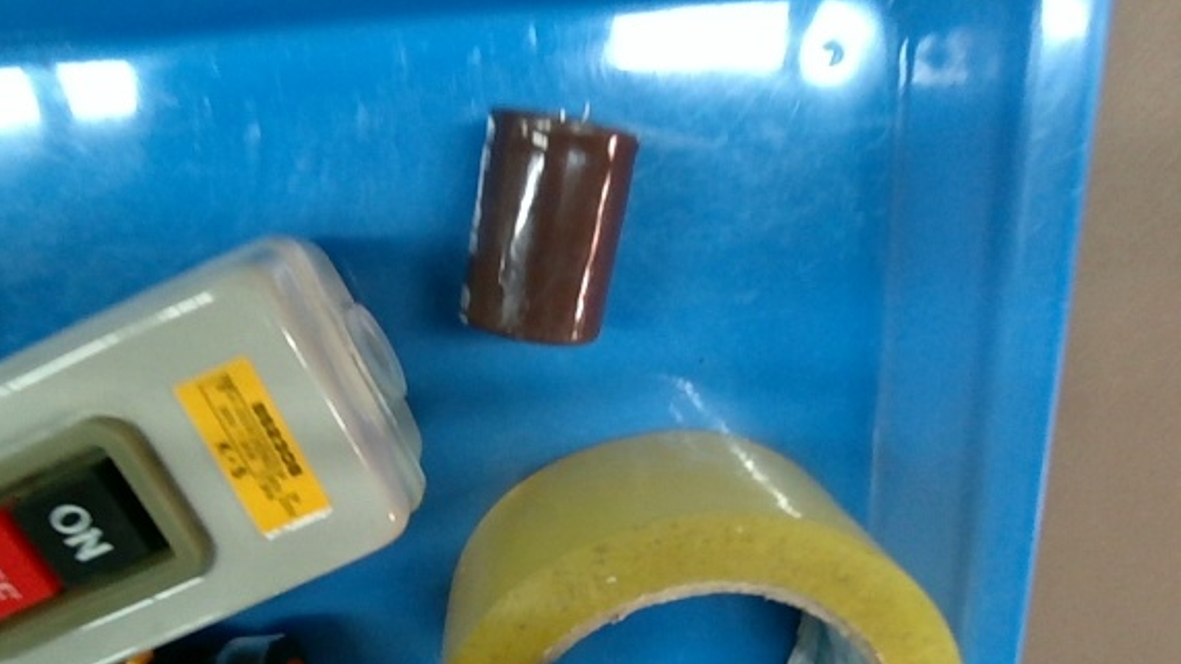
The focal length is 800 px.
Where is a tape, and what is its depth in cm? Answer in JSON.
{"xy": [636, 524], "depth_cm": 15.3}
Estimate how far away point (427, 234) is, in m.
0.18
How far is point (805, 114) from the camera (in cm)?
17.1
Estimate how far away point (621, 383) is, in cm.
19.1
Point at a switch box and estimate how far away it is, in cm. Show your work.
Pixel: (203, 447)
Endpoints: (61, 334), (194, 630)
Span in pixels = sqrt((194 - 61)^2 + (630 - 334)^2) = 325 px
True span: about 5.8 cm
Depth = focal length * true span / span in pixels = 800 * 5.8 / 325 = 14.3 cm
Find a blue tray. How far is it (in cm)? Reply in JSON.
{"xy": [98, 106], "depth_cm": 16.4}
